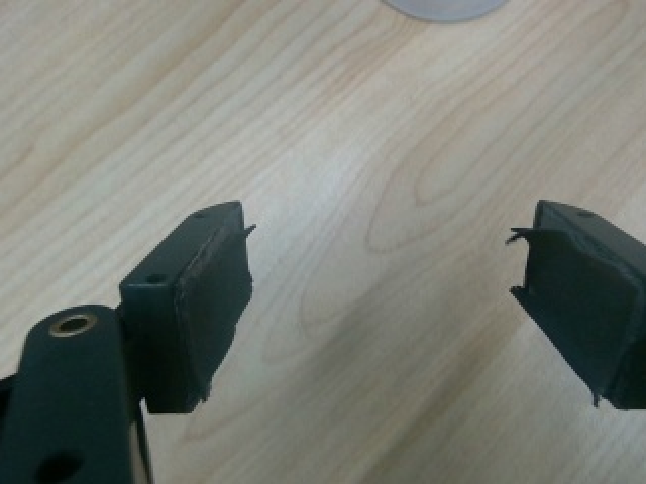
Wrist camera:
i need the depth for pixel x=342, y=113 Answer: Roughly 0.153 m from the viewpoint.
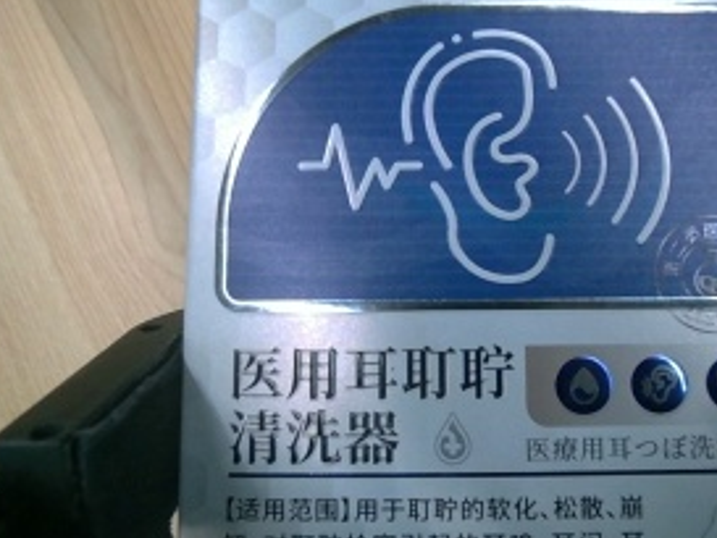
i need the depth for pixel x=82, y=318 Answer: Roughly 0.174 m from the viewpoint.
